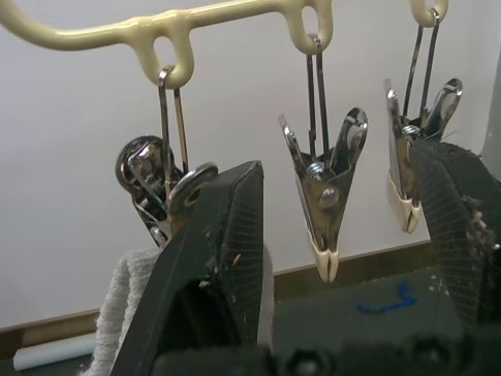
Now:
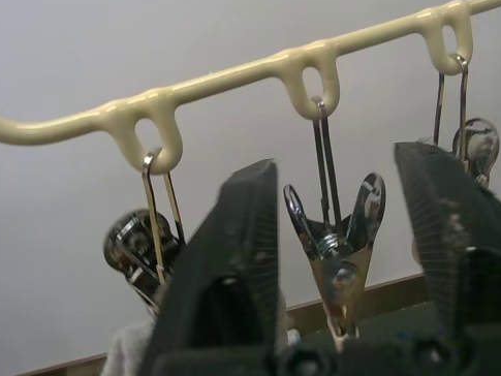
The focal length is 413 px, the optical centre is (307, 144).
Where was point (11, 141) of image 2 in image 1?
moved
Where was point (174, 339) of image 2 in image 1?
on the gripper
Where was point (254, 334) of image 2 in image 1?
on the gripper
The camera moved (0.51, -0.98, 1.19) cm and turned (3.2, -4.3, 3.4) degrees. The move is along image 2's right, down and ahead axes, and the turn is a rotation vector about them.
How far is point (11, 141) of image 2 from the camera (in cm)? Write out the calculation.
In image 1: it moved, so can't triangulate
Estimated depth ~ 10.4 cm
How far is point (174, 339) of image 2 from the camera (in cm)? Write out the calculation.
In image 1: it moves with the camera, so can't triangulate
Estimated depth ~ 6.5 cm
